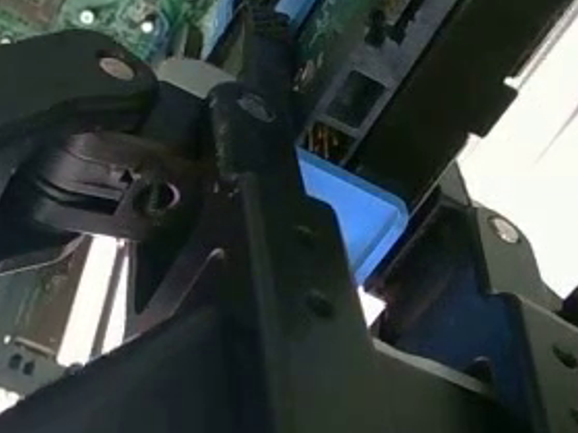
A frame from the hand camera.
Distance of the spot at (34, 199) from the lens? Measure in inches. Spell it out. four inches
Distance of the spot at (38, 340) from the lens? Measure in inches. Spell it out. sixteen inches
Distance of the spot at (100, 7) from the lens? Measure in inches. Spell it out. seventeen inches
